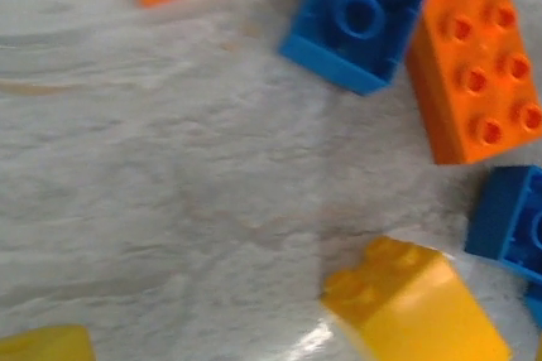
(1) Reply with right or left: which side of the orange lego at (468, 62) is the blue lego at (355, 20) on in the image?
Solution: left
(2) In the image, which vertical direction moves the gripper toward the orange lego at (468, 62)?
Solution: up
